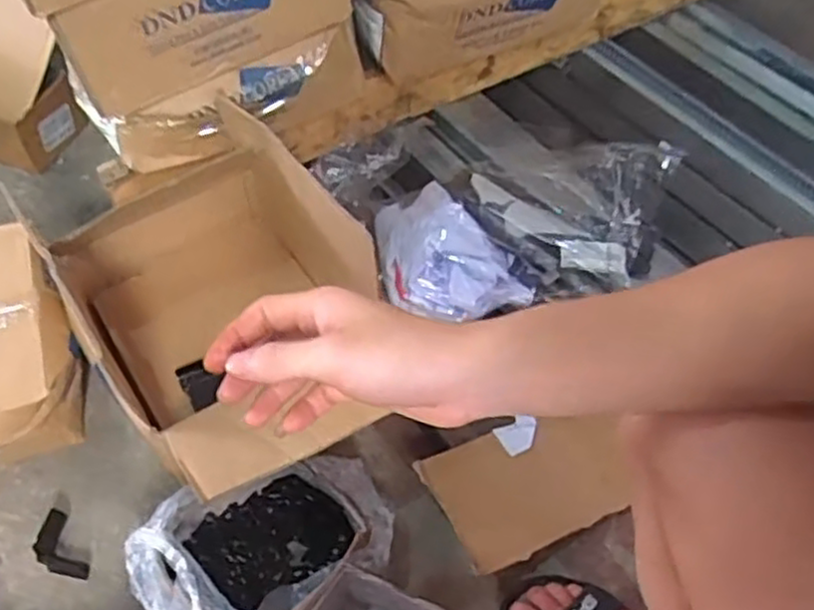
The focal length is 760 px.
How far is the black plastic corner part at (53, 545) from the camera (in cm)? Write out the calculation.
Edges: (51, 508), (83, 581)
Physical size ≈ 9.1 cm
Size in pixels = √((83 − 51)² + (581 − 508)²) = 80 px
Depth = focal length × physical size / size in pixels = 760 × 9.1 / 80 = 86.5 cm
